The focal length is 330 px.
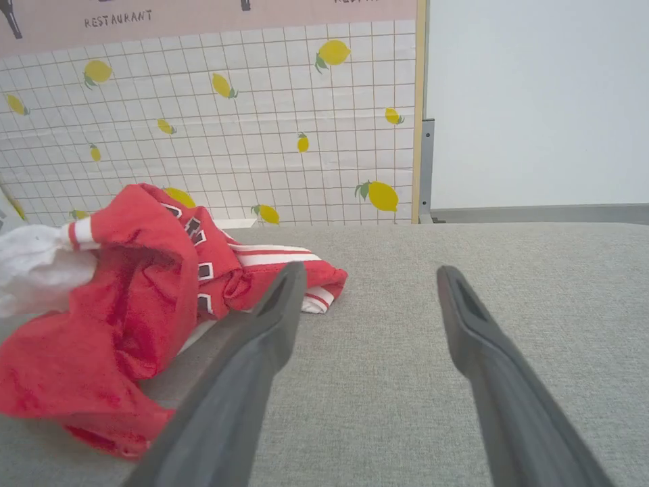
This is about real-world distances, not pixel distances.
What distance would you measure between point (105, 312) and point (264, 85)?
0.733 m

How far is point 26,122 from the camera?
3.173 ft

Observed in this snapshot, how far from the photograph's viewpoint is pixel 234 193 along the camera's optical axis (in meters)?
0.983

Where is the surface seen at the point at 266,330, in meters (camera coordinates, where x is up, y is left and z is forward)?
(-0.021, 0.014, 0.083)

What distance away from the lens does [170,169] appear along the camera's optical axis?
38.39 inches

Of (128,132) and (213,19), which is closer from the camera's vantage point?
(213,19)

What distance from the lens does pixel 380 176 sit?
2.913 ft

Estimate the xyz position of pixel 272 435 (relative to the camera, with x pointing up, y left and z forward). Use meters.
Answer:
(-0.111, 0.030, 0.196)

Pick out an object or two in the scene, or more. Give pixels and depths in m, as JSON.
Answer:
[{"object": "white board", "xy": [603, 102], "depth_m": 0.863}, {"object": "garment", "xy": [130, 290], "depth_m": 0.234}]

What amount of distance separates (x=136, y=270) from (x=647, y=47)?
1.259 metres

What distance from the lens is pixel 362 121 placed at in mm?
827

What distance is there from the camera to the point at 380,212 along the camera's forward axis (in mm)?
941

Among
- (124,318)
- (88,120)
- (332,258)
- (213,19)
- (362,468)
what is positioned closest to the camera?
(362,468)

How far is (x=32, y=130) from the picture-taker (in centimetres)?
97.4

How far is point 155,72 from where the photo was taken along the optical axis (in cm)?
84.3

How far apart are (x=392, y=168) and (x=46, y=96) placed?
36.64 inches

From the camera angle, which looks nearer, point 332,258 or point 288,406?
point 288,406

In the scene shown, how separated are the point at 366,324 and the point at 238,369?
0.198 metres
